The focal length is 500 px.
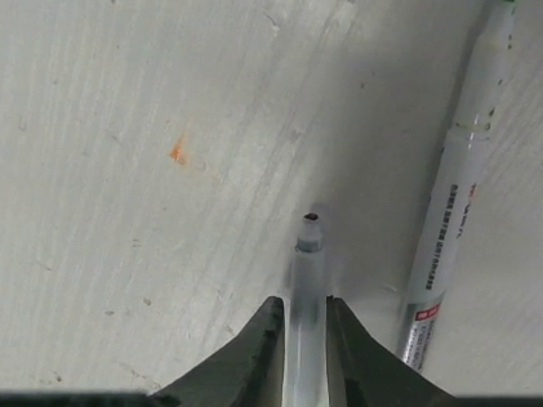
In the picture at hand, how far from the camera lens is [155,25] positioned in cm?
13.2

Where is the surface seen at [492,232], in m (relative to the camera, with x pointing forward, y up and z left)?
(0.130, -0.008, -0.059)

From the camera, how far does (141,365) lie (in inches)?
7.28

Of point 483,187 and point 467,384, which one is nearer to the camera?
point 483,187

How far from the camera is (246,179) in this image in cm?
14.2

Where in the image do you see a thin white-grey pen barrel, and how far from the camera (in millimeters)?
[306,273], 145 millimeters

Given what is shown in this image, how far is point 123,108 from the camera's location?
0.471ft

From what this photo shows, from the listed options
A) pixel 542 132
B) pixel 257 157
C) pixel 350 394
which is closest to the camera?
pixel 350 394

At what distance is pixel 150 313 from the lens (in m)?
0.173

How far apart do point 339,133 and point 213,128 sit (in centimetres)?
3.4

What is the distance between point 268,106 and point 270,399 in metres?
0.075

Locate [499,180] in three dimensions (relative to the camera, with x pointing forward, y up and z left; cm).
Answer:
(12.4, 0.6, -5.8)

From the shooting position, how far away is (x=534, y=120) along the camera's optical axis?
4.57 inches

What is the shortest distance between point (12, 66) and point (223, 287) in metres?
0.086

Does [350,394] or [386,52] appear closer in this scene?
[350,394]

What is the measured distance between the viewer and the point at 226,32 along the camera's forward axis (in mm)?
128

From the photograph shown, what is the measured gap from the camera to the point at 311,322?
15.2 cm
